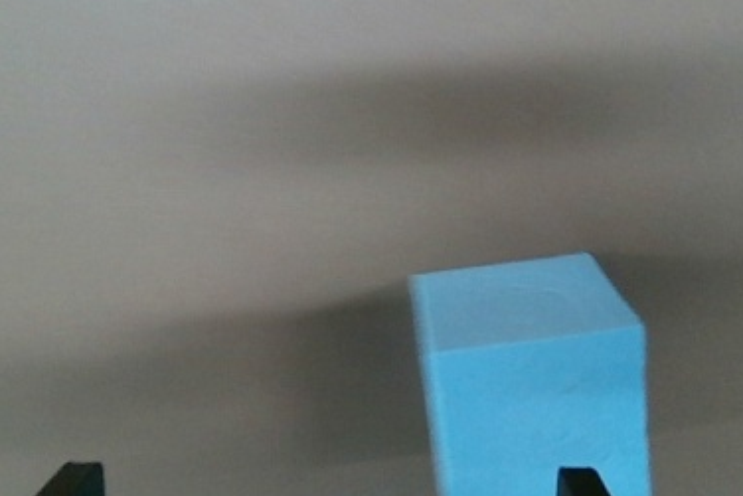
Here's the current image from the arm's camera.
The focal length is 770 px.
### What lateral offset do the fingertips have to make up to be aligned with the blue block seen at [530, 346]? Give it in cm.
right by 4.6

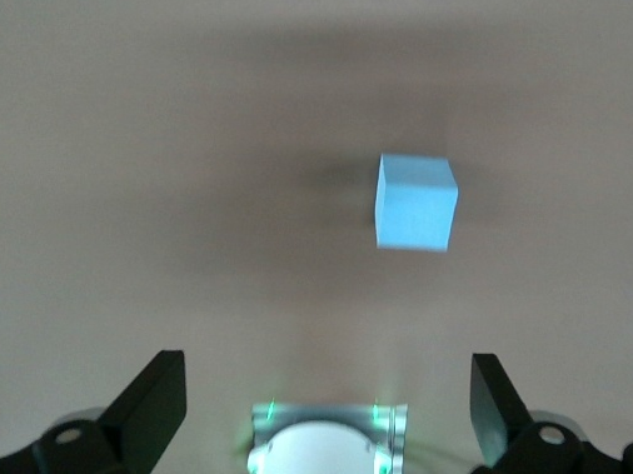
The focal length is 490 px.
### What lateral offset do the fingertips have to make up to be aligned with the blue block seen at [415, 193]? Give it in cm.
right by 5.5

